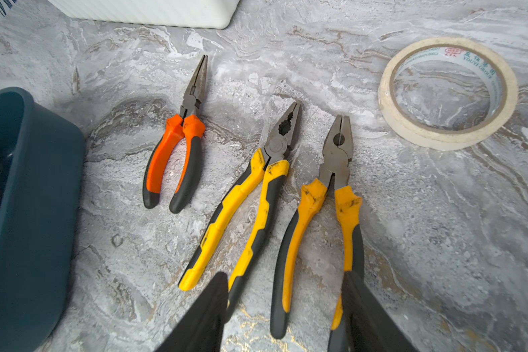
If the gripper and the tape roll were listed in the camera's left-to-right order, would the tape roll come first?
no
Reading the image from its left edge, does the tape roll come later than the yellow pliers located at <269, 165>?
yes
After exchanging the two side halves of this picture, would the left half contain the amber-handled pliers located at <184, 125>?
no
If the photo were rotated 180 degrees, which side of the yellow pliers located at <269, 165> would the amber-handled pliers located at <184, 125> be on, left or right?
right
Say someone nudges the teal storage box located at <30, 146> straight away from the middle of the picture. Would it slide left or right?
left
